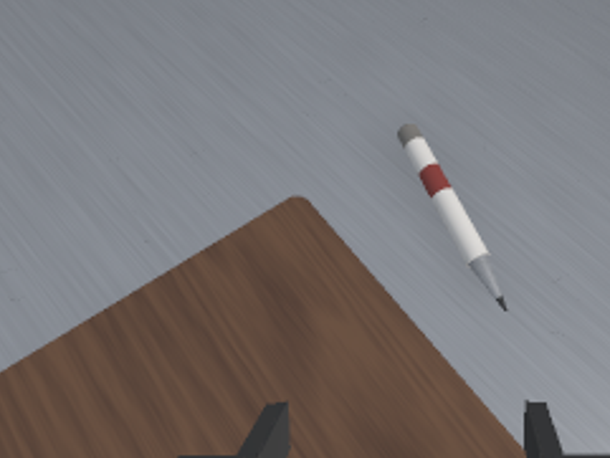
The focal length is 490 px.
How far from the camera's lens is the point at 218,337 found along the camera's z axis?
297 mm

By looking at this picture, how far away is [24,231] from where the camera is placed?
0.336 metres

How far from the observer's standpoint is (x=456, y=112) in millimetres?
362

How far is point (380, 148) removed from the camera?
1.150 ft

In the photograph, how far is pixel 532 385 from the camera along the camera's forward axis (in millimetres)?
269

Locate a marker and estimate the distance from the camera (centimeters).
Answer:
[449,208], 30.7 centimeters

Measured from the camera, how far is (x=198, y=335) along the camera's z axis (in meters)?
0.298

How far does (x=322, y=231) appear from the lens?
1.054 feet

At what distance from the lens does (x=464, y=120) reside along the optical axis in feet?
1.176

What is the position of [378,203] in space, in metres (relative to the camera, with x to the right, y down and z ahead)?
(0.050, -0.018, 0.330)
